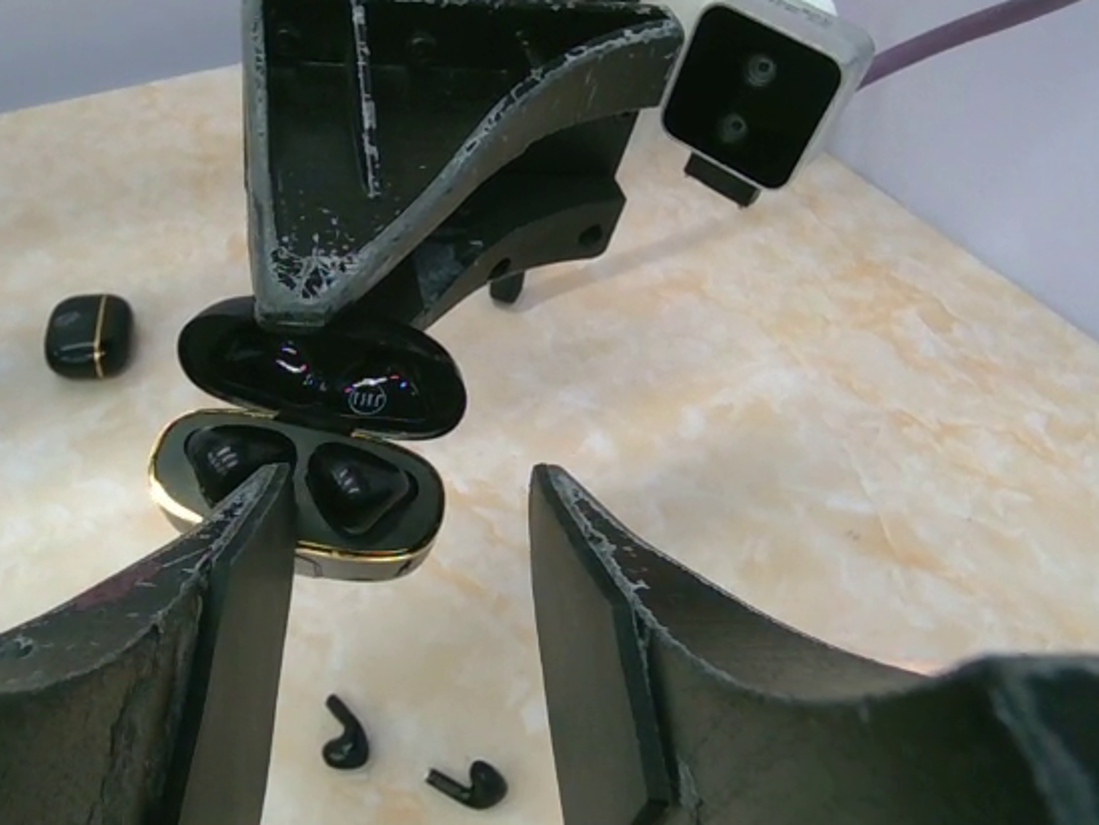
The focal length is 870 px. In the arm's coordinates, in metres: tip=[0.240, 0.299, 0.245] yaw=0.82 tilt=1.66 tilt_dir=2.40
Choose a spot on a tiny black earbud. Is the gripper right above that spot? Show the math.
Tiny black earbud: pixel (351, 747)
Spot straight below the gripper: (411, 501)
Gap right in the picture ≈ -0.005 m
Gap up in the picture ≈ 0.042 m, ignoring height (the point only appears below the landing spot because of the viewpoint)
Picture right, in the arm's axes = (cos(yaw), sin(yaw)) = (cos(0.82), sin(0.82)) = (0.682, 0.731)
Picture up, in the arm's axes = (-sin(yaw), cos(yaw)) = (-0.731, 0.682)
Move = gap right × picture right + gap up × picture up = -0.005 × (0.682, 0.731) + 0.042 × (-0.731, 0.682) = (-0.034, 0.025) m
Target = tip + move = (0.240, 0.299) + (-0.034, 0.025) = (0.206, 0.324) m
Distance to move = √((-0.034)² + 0.025²) = 0.042 m
Lined up (within 0.02 m)? 0.042 ≥ 0.02, so no
